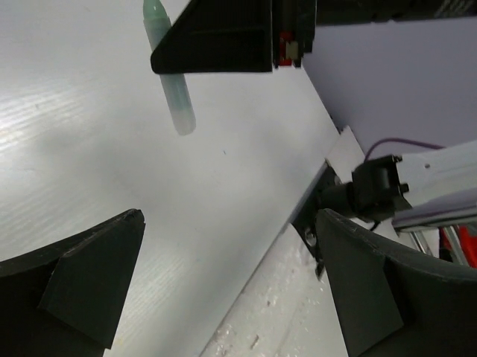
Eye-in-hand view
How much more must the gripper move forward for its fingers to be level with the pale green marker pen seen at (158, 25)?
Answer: about 10.9 cm
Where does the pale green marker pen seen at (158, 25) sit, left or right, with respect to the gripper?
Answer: left
